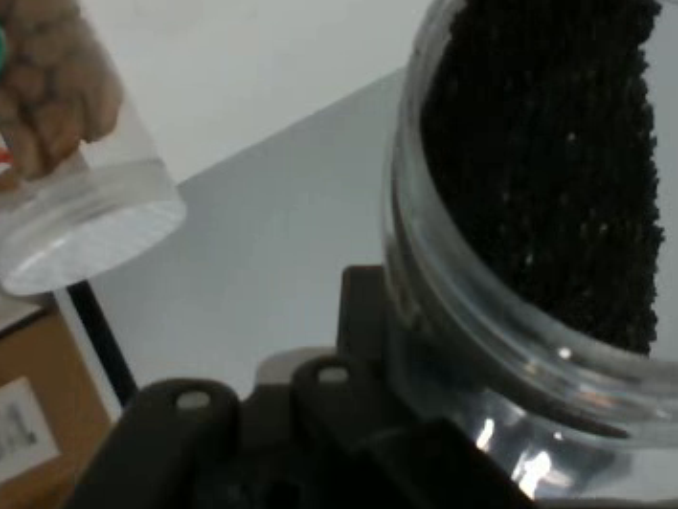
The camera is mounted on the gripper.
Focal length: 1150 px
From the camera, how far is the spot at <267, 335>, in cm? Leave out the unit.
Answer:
112.0
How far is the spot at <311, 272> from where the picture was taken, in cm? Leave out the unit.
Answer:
108.9
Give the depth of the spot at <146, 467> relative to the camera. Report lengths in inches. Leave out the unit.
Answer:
4.9
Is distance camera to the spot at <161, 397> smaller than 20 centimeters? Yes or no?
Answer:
yes
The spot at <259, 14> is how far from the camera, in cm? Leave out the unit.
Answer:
57.9
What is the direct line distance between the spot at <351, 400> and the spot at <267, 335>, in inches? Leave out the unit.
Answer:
38.9
